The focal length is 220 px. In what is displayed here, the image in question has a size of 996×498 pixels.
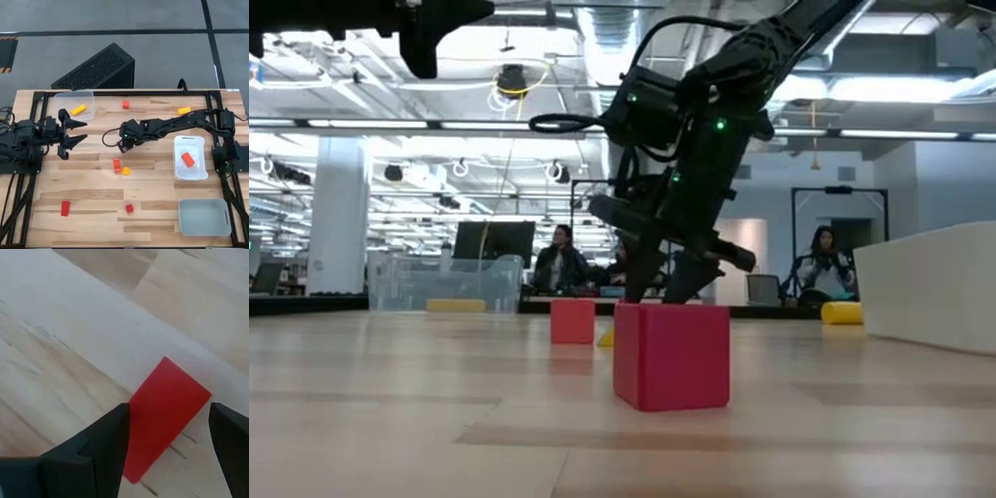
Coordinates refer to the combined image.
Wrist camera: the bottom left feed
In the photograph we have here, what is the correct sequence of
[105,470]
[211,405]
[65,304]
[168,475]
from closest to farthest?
[105,470], [211,405], [168,475], [65,304]

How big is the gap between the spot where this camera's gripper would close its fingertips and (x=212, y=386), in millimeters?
27

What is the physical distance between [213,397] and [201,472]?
0.040 m

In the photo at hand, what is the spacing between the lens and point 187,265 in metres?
0.120

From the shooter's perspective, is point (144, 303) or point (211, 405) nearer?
point (211, 405)

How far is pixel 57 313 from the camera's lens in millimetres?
144

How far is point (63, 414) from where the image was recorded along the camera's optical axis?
14.0 cm

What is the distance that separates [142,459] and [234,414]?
0.175ft

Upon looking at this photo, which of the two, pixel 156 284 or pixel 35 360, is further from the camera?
pixel 35 360

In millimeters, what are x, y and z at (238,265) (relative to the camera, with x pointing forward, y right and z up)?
(112, 60, 57)

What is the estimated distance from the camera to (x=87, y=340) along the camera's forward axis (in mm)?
137

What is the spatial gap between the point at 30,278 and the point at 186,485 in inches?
6.15

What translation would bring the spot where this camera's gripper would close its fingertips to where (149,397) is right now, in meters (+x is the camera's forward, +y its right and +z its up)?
(0.007, -0.010, 0.007)

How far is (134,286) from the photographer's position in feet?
0.423

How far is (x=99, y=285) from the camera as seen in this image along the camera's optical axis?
13.6 centimetres

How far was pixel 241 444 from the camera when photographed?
0.071 m

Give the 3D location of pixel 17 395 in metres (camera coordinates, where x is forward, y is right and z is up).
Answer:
(0.150, -0.067, -0.014)

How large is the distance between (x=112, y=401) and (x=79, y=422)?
0.025m

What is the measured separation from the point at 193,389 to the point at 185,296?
0.051 m

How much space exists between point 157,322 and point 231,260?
5.1 centimetres

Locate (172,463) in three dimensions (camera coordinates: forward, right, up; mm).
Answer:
(119, 26, -49)

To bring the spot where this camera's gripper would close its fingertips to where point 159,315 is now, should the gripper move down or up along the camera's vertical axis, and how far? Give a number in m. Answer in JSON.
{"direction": "up", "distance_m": 0.052}

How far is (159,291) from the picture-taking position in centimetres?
12.4

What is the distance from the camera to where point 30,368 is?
0.486 feet

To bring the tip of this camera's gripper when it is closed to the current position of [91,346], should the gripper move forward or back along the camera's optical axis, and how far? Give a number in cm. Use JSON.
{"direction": "forward", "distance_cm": 2.9}

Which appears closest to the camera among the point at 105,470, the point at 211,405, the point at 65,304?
the point at 105,470
